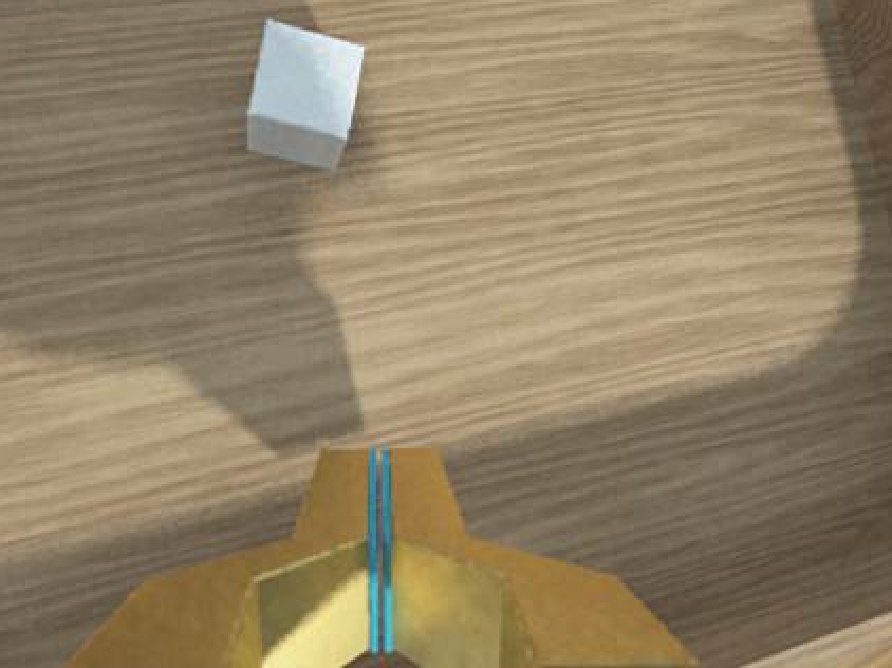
<question>I need the approach-axis distance from the fingertips to the cube. Use centimetres. Leave out the unit.</question>
<answer>2.5</answer>
<question>What's the distance from my viewpoint to the spot at pixel column 884, row 28? Use centimetres. Leave out the unit.</question>
<answer>15.6</answer>
<question>Fingertips to the tray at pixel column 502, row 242: how far? Use centimetres. Leave out the unit.</question>
<answer>6.2</answer>
<question>How far in front of the end effector tip, along its axis, is the spot at pixel column 772, row 379? Use centimetres. Leave out the unit.</question>
<answer>4.2</answer>
<question>In the wrist view, how should the gripper be shifted to sit in line with the cube? Use centimetres. Leave out the unit. Use signs: + is right and down.</question>
<answer>(-1.4, -6.7)</answer>
<question>In the wrist cam view, is the spot at pixel column 772, row 379 up or down from where the gripper points, and by how much? Use centimetres. Leave out the unit. Count down as positive.</question>
<answer>-0.6</answer>
<question>Lateral offset, tool tip to the spot at pixel column 252, row 275? Use centimetres. Leave out the unit. Count right as positive.</question>
<answer>-2.5</answer>
<question>Tell me the sideways distance I'd have to cover to line up with the spot at pixel column 884, row 28. Use centimetres. Leave out the unit. Use signs: + is right.</question>
<answer>+12.1</answer>
